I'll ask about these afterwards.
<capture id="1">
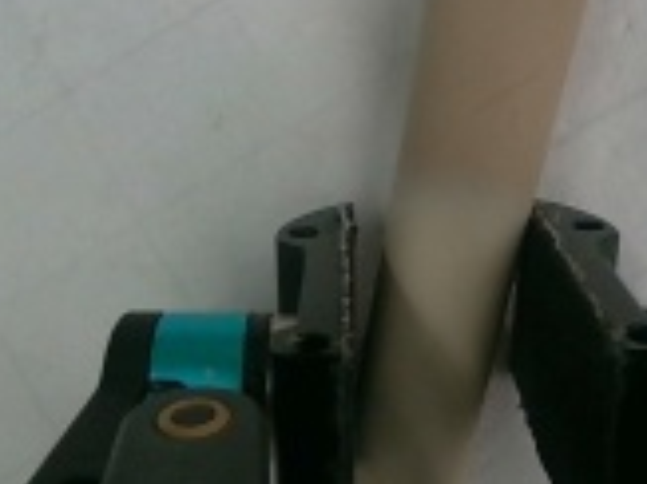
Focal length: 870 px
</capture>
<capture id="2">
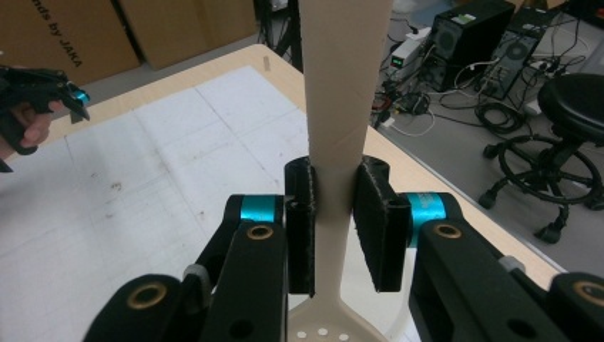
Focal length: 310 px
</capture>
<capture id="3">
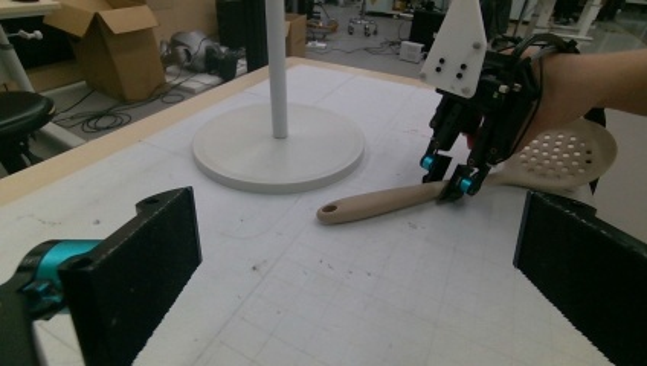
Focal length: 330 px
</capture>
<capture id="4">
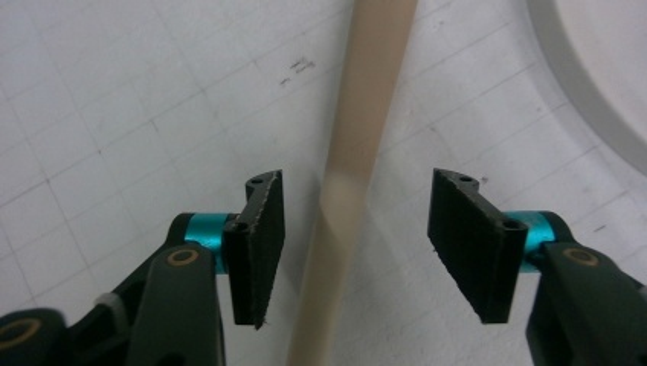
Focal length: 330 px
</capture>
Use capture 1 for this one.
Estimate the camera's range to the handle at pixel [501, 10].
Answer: 81 mm, roughly.
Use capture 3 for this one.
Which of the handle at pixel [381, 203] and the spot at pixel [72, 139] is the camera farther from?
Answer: Farther: the spot at pixel [72, 139]
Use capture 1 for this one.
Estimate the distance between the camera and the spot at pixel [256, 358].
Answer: That's 69 mm.
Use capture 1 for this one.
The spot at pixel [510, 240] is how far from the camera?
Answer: 87 mm from the camera.
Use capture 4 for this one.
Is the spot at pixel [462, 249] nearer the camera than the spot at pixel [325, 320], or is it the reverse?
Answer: Should be the spot at pixel [462, 249].
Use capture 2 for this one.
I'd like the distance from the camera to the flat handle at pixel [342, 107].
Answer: 76 mm, roughly.
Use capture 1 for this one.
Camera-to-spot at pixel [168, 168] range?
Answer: About 110 mm from the camera.
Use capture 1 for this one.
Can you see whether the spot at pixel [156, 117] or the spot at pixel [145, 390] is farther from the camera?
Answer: The spot at pixel [156, 117] is more distant.
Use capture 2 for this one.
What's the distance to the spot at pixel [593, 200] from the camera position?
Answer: That's 1135 mm.
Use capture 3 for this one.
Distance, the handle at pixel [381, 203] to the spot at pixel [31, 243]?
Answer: About 297 mm, straight-line.
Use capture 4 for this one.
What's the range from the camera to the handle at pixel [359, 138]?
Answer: Roughly 121 mm from the viewpoint.
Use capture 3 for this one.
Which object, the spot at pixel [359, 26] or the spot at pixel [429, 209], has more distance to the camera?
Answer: It would be the spot at pixel [359, 26].
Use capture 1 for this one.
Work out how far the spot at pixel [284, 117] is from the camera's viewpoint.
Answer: 109 mm from the camera.
